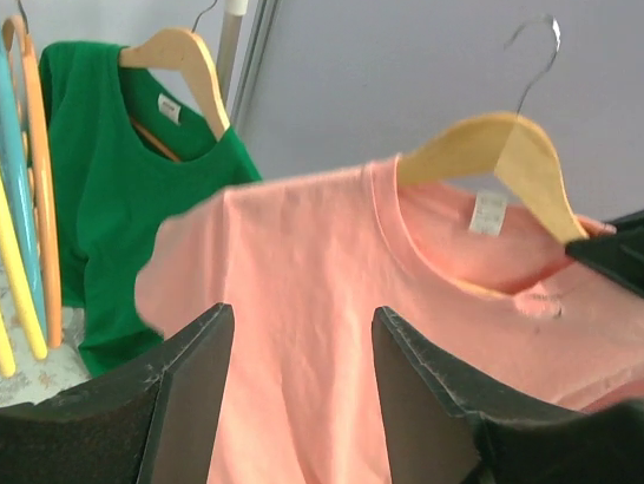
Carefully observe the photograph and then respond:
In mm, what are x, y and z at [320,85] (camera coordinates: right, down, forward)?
(-4, -305, 906)

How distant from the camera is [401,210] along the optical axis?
15.14 inches

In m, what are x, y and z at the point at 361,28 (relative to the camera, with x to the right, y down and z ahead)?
(0.069, -0.374, 0.817)

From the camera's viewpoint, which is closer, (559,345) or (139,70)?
(559,345)

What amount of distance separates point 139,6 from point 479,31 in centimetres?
52.0

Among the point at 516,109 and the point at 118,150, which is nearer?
the point at 118,150

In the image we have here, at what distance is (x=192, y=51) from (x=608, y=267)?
43.7 centimetres

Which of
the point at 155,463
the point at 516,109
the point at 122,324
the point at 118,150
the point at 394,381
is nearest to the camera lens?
the point at 155,463

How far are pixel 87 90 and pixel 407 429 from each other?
0.62m

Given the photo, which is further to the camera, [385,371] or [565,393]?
[565,393]

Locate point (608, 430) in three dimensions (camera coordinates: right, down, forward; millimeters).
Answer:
(25, 17, 40)

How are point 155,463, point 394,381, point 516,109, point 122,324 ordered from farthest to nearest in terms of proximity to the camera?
point 516,109, point 122,324, point 394,381, point 155,463

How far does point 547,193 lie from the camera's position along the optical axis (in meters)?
0.35

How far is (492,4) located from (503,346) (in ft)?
1.72

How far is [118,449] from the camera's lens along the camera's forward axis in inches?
2.40

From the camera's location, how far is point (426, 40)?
760 mm

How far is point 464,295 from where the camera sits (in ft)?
1.31

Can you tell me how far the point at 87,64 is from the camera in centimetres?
56.4

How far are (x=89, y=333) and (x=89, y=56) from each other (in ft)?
1.30

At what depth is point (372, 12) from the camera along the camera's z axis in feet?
2.61

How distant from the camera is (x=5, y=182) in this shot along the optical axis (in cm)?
31.6

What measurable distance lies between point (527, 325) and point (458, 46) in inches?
19.74

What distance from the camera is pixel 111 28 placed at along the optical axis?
2.247 ft
